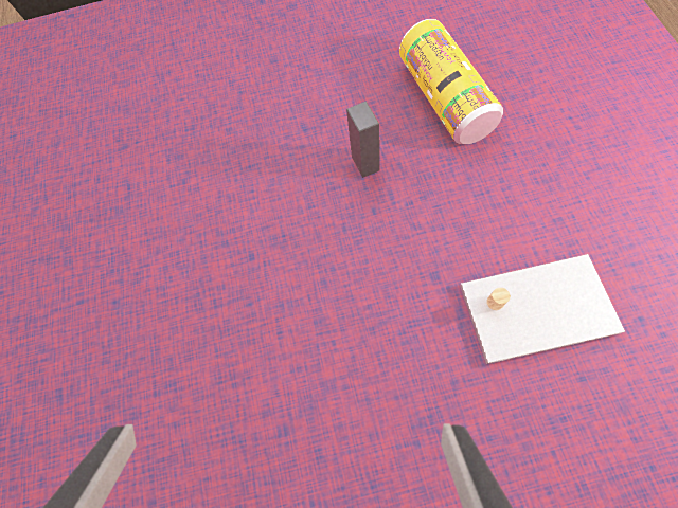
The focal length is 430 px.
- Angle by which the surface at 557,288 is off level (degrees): 0
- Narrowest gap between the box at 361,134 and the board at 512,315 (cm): 14.4
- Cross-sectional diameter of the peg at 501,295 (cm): 1.5
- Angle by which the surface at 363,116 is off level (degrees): 0
